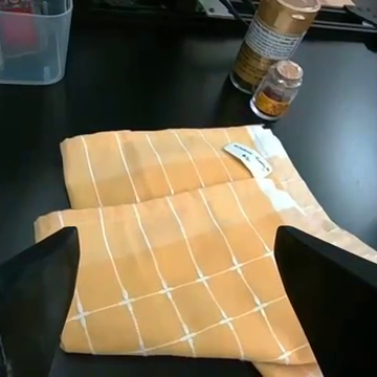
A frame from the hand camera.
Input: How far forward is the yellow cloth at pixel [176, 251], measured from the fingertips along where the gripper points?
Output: Around 13.0 cm.
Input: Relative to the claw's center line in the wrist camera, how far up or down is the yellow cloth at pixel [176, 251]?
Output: 8.2 cm down.
